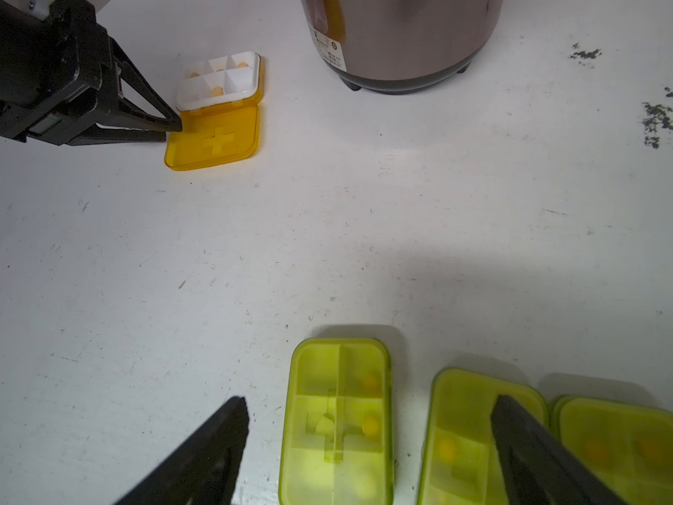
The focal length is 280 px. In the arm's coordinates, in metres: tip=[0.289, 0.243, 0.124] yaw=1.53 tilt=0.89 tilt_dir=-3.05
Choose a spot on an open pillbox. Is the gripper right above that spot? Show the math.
Open pillbox: pixel (218, 79)
Going straight down, the gripper lands at: (398, 396)
Offset right in the image ≈ -0.185 m
Offset up in the image ≈ 0.291 m
Image right, in the arm's axes = (cos(yaw), sin(yaw)) = (cos(1.53), sin(1.53)) = (0.041, 0.999)
Image up, in the arm's axes = (-sin(yaw), cos(yaw)) = (-0.999, 0.041)
Move = offset right × image right + offset up × image up = -0.185 × (0.041, 0.999) + 0.291 × (-0.999, 0.041) = (-0.298, -0.173) m
Goal = tip + move = (0.289, 0.243) + (-0.298, -0.173) = (-0.009, 0.070) m
Distance to move = √((-0.298)² + (-0.173)²) = 0.345 m
Lined up (within 0.02 m)? 0.345 ≥ 0.02, so no
